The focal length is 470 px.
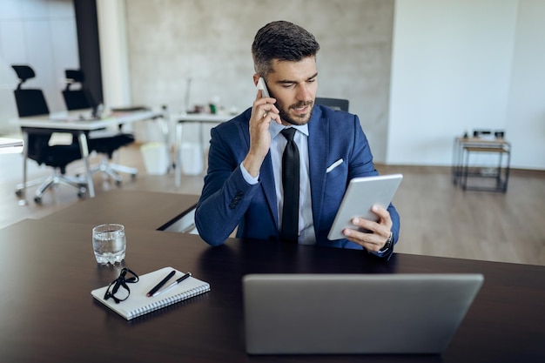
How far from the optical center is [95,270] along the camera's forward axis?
131 centimetres

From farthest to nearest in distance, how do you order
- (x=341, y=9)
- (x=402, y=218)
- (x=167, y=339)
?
(x=341, y=9)
(x=402, y=218)
(x=167, y=339)

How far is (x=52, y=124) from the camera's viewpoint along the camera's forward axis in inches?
183

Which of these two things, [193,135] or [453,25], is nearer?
[453,25]

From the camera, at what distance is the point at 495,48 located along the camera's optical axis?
19.7 feet

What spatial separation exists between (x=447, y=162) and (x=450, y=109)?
2.40 feet

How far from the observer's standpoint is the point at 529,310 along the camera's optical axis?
107cm

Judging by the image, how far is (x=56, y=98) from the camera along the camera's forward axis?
8820mm

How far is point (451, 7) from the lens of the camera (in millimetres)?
6008

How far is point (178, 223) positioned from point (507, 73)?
5529 millimetres

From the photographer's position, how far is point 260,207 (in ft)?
5.20

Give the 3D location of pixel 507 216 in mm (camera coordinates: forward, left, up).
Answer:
(4441, -2231, -331)

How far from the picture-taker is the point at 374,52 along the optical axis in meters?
6.53

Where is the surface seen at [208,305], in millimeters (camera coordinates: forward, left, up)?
(1096, 150, -292)

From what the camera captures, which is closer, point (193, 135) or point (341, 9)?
point (341, 9)

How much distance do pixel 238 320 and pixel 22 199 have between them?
183 inches

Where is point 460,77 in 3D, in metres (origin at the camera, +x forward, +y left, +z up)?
(6.18, -2.48, 1.38)

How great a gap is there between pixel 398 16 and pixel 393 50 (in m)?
0.44

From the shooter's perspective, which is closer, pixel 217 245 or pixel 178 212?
pixel 217 245

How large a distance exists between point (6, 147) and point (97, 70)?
736cm

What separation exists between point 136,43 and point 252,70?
207 cm

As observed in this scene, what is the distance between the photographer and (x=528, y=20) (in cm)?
578

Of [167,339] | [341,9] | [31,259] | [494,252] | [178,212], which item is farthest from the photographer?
[341,9]
